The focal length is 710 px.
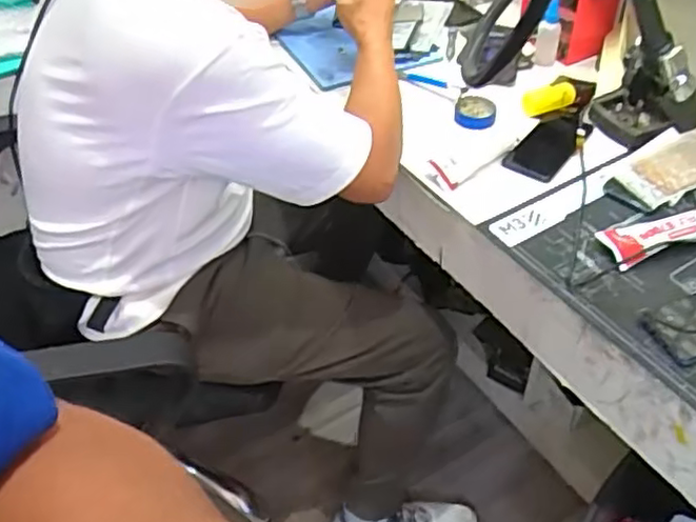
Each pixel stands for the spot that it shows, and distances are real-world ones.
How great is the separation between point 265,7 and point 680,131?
2.095 ft

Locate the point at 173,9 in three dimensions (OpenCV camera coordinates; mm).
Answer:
(-179, -258, 737)

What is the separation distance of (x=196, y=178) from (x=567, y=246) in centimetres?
46.0

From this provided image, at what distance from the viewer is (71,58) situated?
2.598ft

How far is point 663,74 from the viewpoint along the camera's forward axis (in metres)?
0.90

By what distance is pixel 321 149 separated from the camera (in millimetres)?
830

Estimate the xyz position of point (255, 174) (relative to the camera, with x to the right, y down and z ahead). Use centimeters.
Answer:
(-11.1, -10.4, 85.5)

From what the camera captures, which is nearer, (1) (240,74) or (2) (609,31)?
(1) (240,74)

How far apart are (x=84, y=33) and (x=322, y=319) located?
472mm

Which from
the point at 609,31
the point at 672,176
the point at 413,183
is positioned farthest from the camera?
the point at 609,31

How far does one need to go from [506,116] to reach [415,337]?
34.8 cm

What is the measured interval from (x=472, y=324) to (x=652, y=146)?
75.7 cm

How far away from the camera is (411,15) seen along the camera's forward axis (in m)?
1.19

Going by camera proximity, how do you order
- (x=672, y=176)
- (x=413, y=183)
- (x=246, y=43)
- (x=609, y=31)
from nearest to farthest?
(x=246, y=43) → (x=672, y=176) → (x=413, y=183) → (x=609, y=31)

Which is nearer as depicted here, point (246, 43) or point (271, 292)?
point (246, 43)

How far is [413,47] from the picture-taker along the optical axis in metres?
1.14

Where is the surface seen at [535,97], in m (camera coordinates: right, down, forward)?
(0.270, -0.236, 1.005)

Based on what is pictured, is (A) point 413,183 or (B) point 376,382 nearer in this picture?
(A) point 413,183

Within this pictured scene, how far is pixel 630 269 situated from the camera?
2.571 ft

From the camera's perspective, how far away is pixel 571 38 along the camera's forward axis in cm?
108.3

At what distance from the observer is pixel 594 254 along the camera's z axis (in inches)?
31.66

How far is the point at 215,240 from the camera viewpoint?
1002mm

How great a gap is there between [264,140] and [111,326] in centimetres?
37.1
